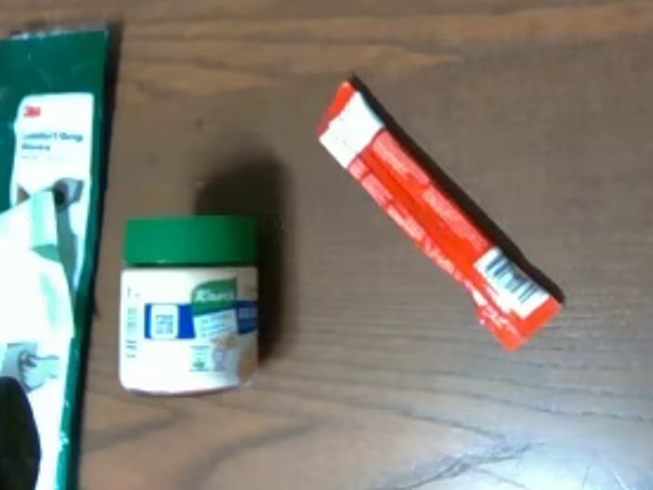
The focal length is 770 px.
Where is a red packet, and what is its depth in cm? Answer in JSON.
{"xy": [514, 304], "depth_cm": 34.4}
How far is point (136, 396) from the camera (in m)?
0.440
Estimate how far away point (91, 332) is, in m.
0.457
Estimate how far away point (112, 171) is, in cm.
46.5
